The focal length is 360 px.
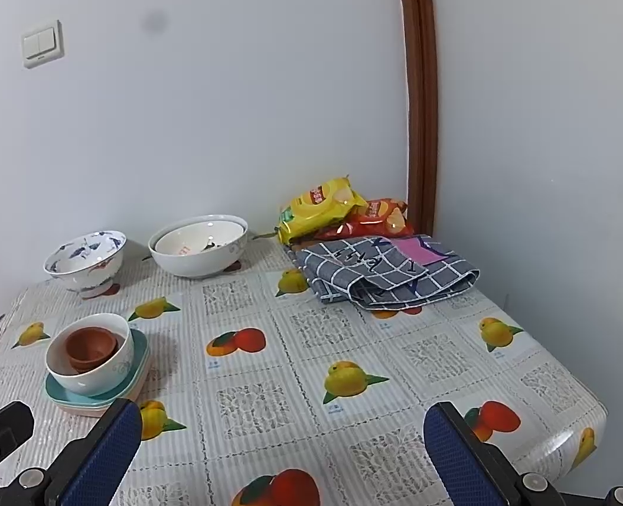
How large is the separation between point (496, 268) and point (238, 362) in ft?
1.828

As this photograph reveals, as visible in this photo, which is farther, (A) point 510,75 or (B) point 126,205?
(B) point 126,205

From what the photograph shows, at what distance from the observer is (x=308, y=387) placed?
41.3cm

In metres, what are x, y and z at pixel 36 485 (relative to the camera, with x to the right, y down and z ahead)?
(-0.064, 0.052, 0.053)

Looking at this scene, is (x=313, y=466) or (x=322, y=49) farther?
(x=322, y=49)

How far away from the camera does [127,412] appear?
0.094m

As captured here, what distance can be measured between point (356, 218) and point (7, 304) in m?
0.856

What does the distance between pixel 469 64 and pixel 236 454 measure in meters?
0.795

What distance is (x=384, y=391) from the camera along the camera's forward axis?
401 mm

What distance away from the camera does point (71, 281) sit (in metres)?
0.553

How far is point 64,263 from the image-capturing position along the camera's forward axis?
632 millimetres

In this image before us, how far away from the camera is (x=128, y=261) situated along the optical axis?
0.737 m

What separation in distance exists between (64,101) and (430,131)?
808 millimetres

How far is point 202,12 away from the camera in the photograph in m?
0.597

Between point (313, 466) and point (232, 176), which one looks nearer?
point (313, 466)

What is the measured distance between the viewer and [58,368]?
1.141 feet

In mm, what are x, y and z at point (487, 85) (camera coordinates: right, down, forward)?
(350, -342, 610)
